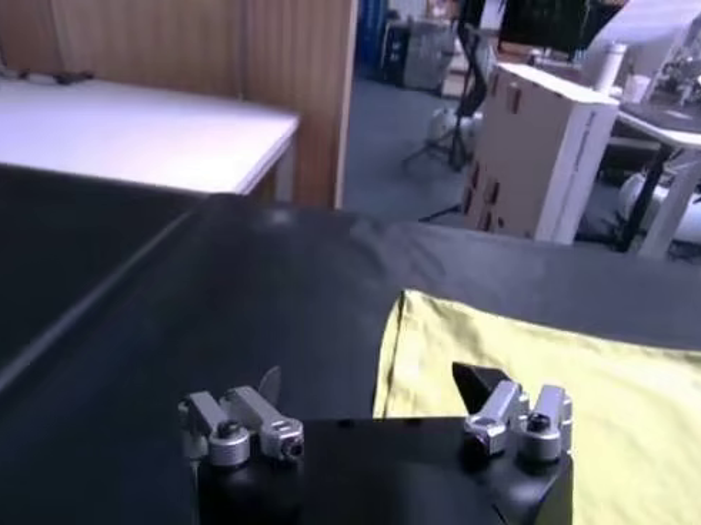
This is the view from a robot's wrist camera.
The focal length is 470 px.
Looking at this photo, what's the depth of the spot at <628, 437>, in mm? 337 millimetres
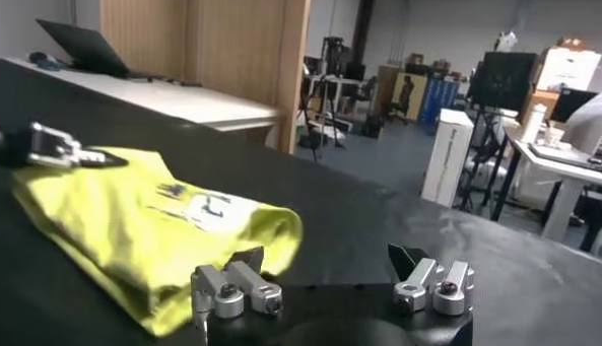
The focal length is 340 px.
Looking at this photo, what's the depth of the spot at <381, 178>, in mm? 3385 millimetres
